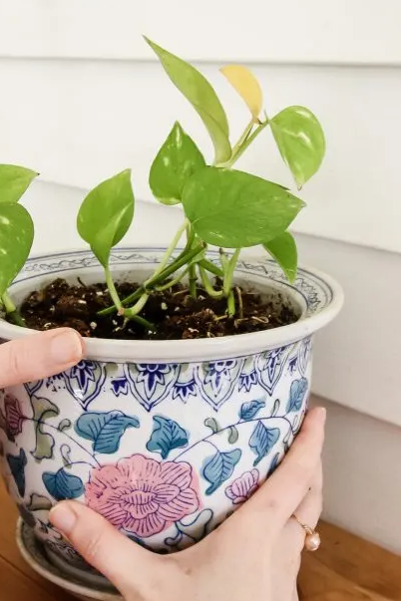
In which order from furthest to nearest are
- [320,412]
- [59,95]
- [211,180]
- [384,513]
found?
[59,95]
[384,513]
[320,412]
[211,180]

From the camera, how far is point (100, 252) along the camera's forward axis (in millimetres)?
588

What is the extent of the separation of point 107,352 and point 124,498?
0.12 metres

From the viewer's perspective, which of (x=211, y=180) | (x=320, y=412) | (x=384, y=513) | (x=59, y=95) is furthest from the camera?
(x=59, y=95)

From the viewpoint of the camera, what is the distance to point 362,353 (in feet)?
2.52

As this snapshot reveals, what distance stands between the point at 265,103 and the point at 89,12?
0.30 m

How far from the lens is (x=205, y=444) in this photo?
56 centimetres

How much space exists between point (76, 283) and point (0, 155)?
52 cm

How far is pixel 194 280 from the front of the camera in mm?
669

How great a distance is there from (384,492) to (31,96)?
0.71 meters

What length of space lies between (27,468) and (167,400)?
0.47ft

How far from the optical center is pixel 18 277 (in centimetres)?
69

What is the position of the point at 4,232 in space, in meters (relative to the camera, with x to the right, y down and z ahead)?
(-0.13, -0.04, 0.49)

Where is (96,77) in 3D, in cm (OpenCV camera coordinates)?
(-13, -28, 96)

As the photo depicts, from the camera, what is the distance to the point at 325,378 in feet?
2.65

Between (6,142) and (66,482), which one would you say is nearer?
(66,482)

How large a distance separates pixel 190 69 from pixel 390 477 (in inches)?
18.2

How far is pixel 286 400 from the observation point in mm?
596

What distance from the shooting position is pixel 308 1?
71 cm

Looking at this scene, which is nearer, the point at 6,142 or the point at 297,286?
the point at 297,286

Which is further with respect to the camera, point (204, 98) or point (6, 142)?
point (6, 142)

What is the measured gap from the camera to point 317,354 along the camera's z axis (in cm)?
81

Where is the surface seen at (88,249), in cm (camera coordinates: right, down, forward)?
(-11, -5, 77)
